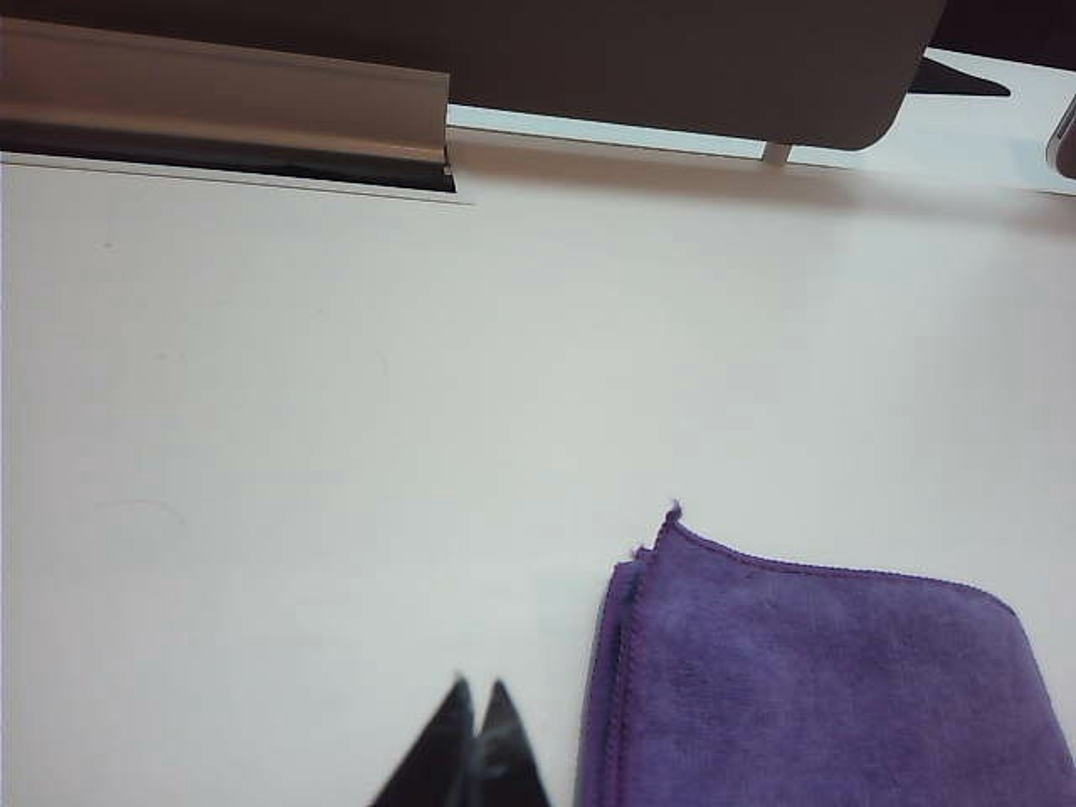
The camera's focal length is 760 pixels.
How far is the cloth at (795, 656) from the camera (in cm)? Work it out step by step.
Physical size ≈ 15.0 cm
Edge pixels: (594, 656), (1033, 656)
Size in the image = 1033 - 594 = 439 px
Depth = focal length * physical size / size in the image = 760 * 15.0 / 439 = 26.0 cm
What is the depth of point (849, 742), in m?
0.234
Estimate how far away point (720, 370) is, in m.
0.416
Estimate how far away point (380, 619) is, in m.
0.254
